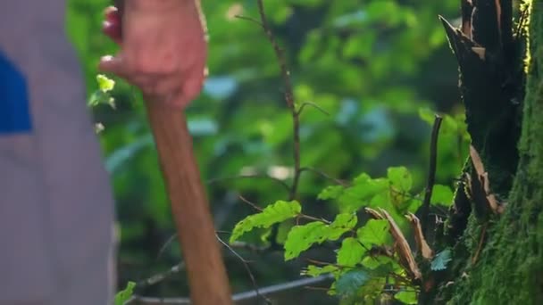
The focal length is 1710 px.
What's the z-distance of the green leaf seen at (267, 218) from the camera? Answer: roughly 203.7cm
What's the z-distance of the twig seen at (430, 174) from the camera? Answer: roughly 200.6cm
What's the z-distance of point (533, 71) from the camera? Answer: roughly 180.5cm
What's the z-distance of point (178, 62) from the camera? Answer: roughly 163.5cm
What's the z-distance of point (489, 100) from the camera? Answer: roughly 191.8cm
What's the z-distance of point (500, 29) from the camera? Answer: roughly 192.9cm
